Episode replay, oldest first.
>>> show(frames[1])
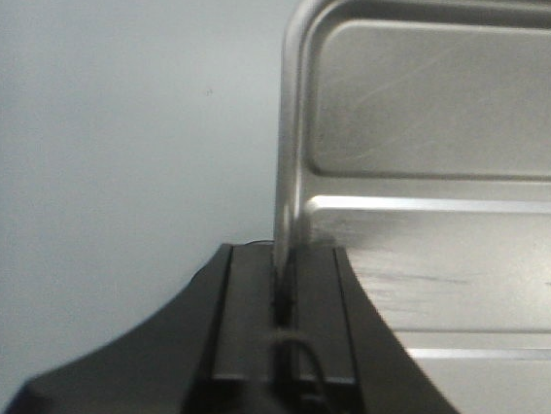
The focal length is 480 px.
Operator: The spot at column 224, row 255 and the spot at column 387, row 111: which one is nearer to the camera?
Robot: The spot at column 224, row 255.
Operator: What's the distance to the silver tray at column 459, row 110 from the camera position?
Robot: 0.140 meters.
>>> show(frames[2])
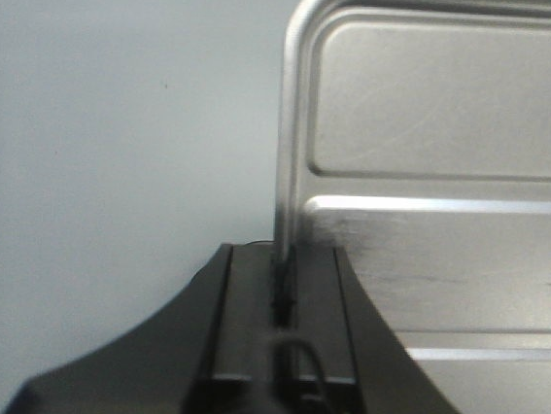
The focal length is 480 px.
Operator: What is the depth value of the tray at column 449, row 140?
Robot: 0.129 meters.
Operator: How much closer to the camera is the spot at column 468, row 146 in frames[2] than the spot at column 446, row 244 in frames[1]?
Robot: 0.022 meters.
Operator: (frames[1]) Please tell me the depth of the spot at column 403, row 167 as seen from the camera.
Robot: 0.145 meters.
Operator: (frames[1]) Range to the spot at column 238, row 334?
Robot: 0.089 meters.
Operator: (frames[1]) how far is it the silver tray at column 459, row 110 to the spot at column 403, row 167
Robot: 0.023 meters.
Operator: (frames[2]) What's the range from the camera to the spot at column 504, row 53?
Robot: 0.122 meters.
